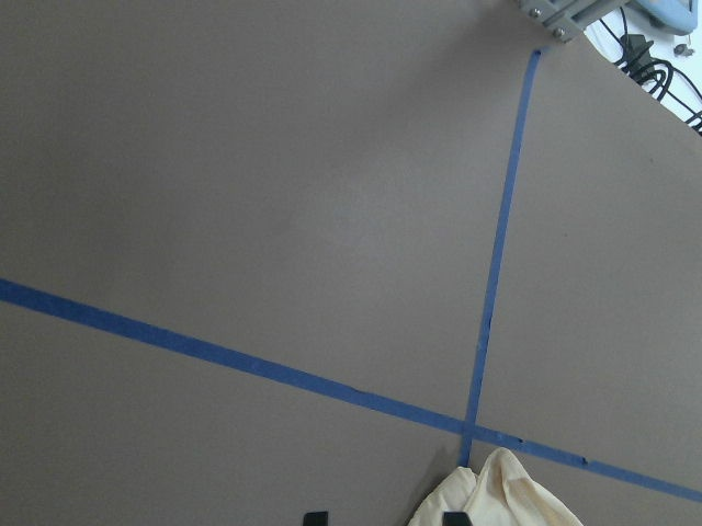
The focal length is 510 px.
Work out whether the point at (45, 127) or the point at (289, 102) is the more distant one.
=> the point at (289, 102)
